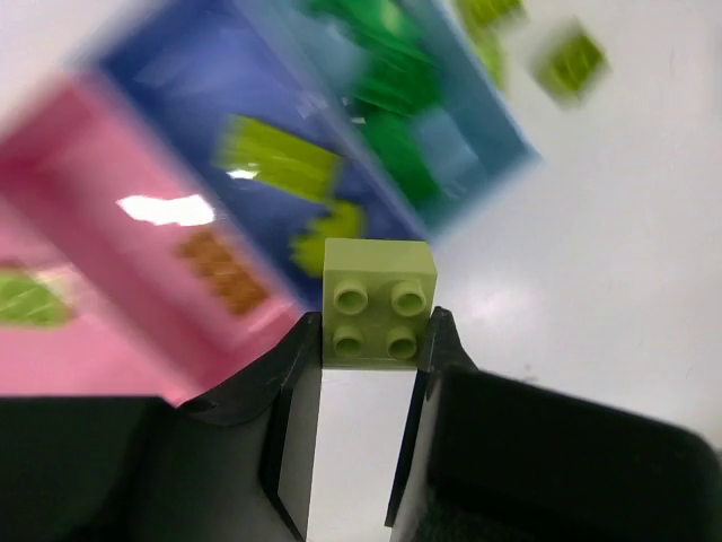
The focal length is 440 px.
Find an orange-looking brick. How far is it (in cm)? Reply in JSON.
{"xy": [220, 271], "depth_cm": 27.8}
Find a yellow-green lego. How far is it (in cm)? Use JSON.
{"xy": [378, 300], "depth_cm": 12.6}
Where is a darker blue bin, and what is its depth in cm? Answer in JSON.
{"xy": [181, 79], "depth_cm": 25.3}
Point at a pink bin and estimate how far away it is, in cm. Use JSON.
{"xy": [102, 181], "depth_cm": 26.0}
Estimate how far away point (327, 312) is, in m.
0.129
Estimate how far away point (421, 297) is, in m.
0.122
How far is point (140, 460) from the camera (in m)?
0.043
